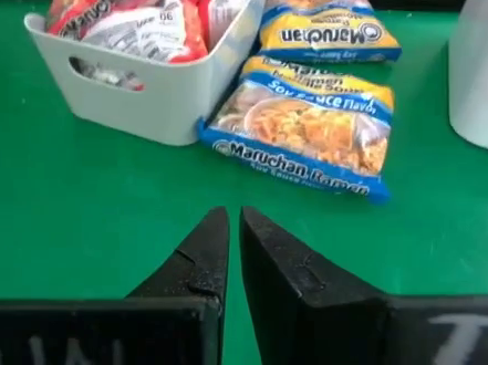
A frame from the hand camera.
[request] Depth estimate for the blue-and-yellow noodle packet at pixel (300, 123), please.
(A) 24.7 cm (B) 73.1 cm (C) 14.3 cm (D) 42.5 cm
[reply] A
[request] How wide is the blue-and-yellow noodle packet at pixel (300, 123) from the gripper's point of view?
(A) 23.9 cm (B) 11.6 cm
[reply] B
